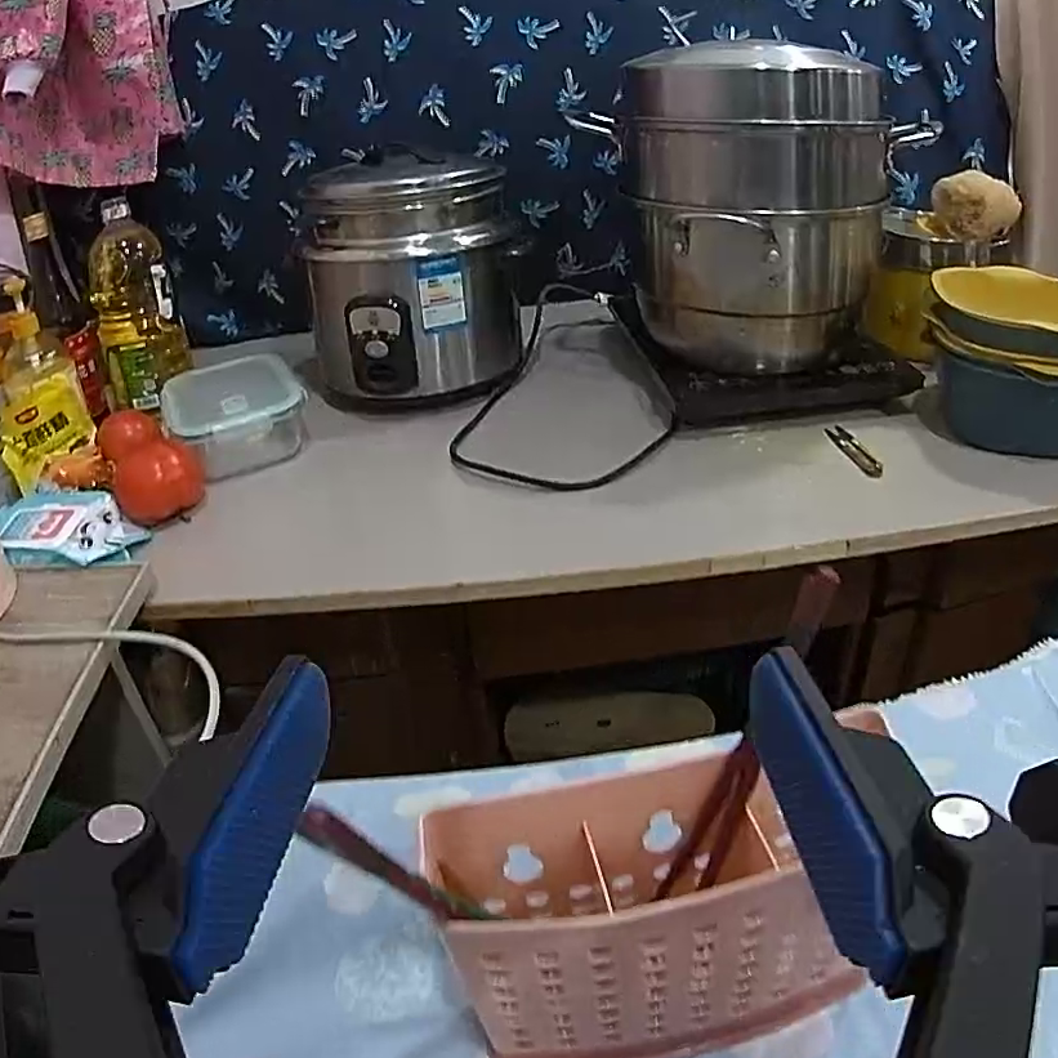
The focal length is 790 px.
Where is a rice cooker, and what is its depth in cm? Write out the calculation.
Position in the image: (406, 288)
Opposite edges: (309, 292), (510, 267)
Size in the image = sqrt((510 - 309)^2 + (292 - 267)^2) = 203 px
Real size: about 22.0 cm
Depth = focal length * real size / size in the image = 790 * 22.0 / 203 = 85.6 cm
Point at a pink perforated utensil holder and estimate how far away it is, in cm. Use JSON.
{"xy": [638, 919], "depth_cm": 22.5}
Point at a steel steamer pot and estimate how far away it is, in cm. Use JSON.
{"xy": [754, 210], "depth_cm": 68.8}
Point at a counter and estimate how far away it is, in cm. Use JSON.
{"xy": [664, 507], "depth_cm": 66.3}
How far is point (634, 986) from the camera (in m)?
0.251
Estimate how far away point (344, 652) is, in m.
0.766
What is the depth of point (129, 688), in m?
0.610
